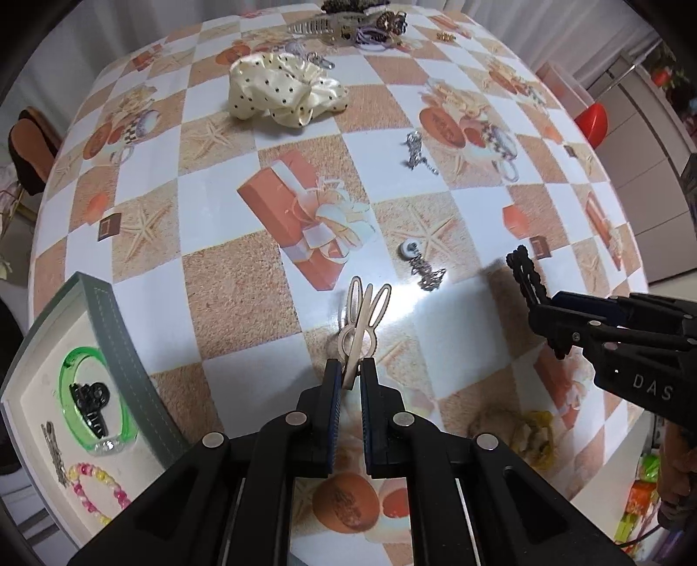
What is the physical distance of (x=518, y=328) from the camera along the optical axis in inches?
6.70

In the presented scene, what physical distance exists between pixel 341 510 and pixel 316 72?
323 mm

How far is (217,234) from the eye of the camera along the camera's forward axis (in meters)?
0.15

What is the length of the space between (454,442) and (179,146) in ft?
0.84

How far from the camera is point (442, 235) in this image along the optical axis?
173 mm

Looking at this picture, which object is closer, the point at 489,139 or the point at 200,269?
the point at 200,269

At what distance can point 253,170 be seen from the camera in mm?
164

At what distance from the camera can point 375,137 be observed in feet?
0.60

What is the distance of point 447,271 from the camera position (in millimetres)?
169

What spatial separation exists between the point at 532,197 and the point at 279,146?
0.22 m

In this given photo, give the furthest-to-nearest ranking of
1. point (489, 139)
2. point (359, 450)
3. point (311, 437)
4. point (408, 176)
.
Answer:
1. point (489, 139)
2. point (408, 176)
3. point (359, 450)
4. point (311, 437)

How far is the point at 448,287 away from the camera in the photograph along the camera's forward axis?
0.17 metres

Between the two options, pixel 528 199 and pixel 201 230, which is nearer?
pixel 201 230

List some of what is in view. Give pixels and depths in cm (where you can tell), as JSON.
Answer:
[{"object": "open jewelry tray", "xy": [113, 330]}, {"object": "bead bracelet", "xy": [102, 485]}, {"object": "cream dotted scrunchie", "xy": [283, 89], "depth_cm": 13.3}, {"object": "pale rabbit-ear hair clip", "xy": [364, 321], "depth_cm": 14.6}, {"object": "green bangle", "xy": [67, 403]}, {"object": "tabletop", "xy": [235, 287], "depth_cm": 14.9}]

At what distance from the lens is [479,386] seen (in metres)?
0.16

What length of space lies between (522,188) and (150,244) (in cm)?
30.7

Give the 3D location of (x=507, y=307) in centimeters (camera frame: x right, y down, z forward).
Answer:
(11.3, 0.7, 17.2)

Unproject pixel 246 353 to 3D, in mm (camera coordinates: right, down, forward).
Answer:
(-60, 32, 143)
